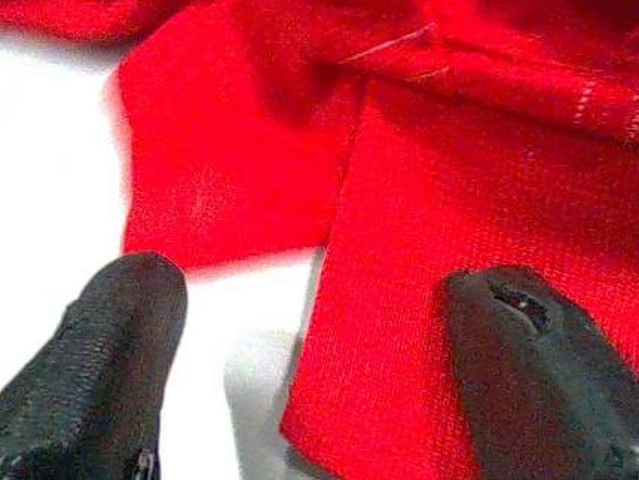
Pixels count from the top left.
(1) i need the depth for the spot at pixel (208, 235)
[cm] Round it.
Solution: 14
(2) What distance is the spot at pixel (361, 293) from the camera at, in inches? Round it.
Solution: 5
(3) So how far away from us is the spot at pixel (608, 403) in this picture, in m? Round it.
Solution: 0.07
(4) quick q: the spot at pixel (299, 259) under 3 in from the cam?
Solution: No.
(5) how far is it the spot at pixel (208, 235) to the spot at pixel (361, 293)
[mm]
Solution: 44
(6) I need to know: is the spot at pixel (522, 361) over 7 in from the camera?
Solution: No.
